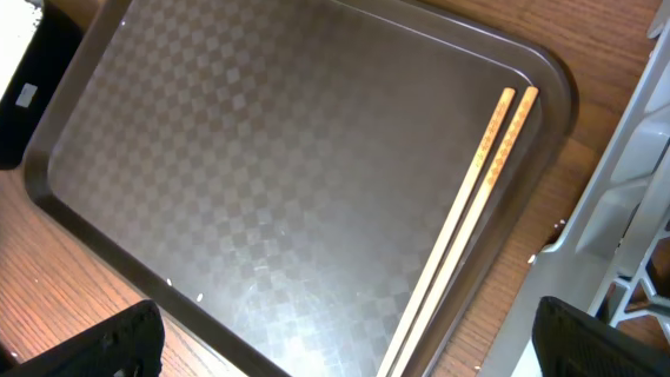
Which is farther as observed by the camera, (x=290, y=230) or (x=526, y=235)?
(x=290, y=230)

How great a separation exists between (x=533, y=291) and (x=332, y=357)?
143 millimetres

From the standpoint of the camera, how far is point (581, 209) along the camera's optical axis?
204mm

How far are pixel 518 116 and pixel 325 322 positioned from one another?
0.651 ft

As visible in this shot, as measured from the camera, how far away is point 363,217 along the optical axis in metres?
0.281

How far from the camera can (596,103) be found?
0.249 m

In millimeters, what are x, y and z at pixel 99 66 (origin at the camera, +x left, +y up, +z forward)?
(230, 119, 373)

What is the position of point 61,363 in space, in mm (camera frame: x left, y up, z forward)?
(45, -29, 63)

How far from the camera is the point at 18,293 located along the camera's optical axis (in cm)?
36.9

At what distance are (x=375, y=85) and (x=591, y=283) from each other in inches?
7.61

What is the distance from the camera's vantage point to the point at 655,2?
247mm

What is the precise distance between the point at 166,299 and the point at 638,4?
406mm

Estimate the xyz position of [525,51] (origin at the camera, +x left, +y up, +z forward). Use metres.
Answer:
(-0.130, 0.094, 0.258)

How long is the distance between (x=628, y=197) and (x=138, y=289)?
1.121 ft

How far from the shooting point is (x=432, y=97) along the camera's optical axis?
27.8 centimetres

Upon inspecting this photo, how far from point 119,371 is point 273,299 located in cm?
21.7

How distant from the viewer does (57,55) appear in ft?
1.208

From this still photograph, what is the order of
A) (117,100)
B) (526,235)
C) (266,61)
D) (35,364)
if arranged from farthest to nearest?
(117,100) > (266,61) > (526,235) > (35,364)

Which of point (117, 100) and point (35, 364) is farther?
point (117, 100)

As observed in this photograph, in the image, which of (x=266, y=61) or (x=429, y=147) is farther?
(x=266, y=61)

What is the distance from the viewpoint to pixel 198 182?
12.75 inches

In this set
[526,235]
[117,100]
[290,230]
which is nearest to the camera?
[526,235]

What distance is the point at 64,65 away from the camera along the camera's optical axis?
1.232 feet
